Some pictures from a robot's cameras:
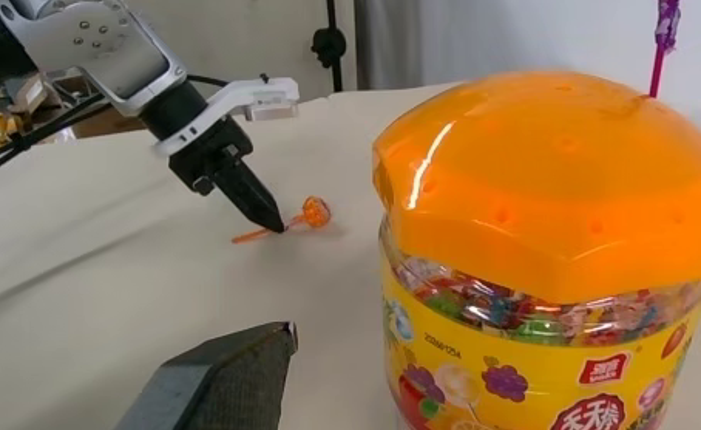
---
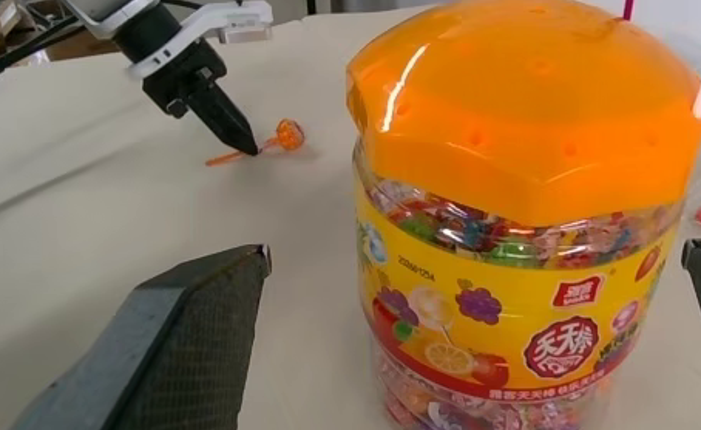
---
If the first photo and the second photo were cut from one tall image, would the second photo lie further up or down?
down

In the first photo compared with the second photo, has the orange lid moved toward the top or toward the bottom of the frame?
toward the bottom

